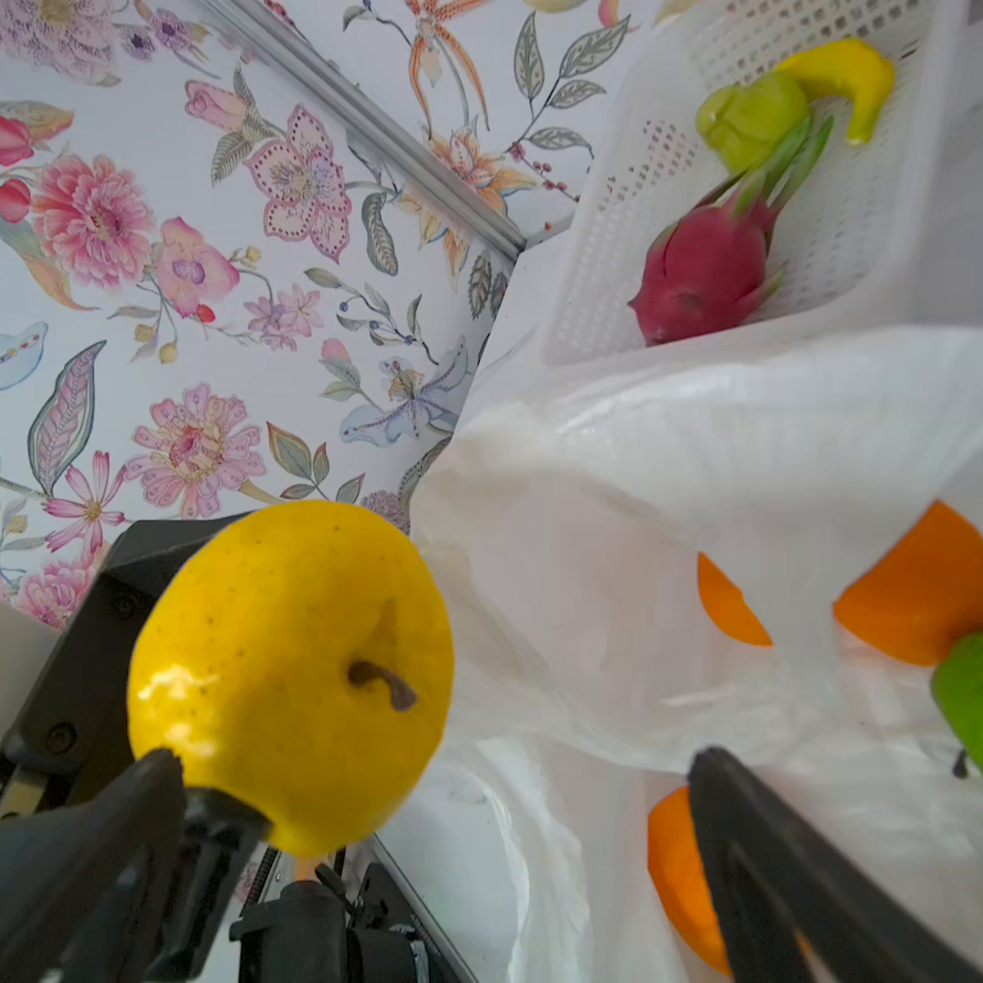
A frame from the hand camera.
gripper-frame in-plane TCP move to the yellow fruit @ x=305, y=599 (centimeters): left by 2.5, up by 1.2
planar fingertip move to the orange fruit @ x=676, y=868 (centimeters): right by 12.2, down by 19.5
the green fruit @ x=982, y=687 fingertip range (centimeters): 24.0
